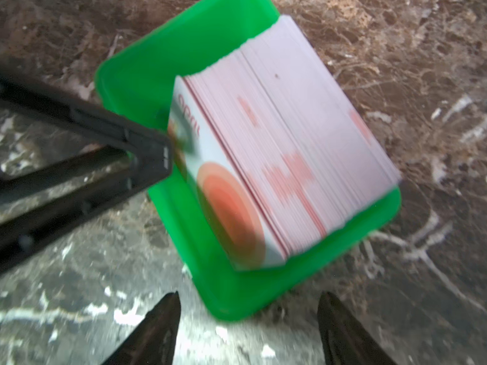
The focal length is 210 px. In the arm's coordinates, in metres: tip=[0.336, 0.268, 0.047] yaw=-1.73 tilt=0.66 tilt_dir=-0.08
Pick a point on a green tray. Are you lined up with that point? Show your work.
Green tray: at (236, 13)
Where the gripper would land if lowered straight down: (248, 303)
Offset right in the image ≈ -0.007 m
Offset up in the image ≈ 0.134 m
Image right, in the arm's axes = (cos(yaw), sin(yaw)) = (cos(-1.73), sin(-1.73)) = (-0.159, -0.987)
Image up, in the arm's axes = (-sin(yaw), cos(yaw)) = (0.987, -0.159)
Move = offset right × image right + offset up × image up = -0.007 × (-0.159, -0.987) + 0.134 × (0.987, -0.159) = (0.133, -0.014) m
Goal = tip + move = (0.336, 0.268) + (0.133, -0.014) = (0.469, 0.254) m
Distance to move = √(0.133² + (-0.014)²) = 0.134 m
Lined up (within 0.02 m)? 0.134 ≥ 0.02, so no
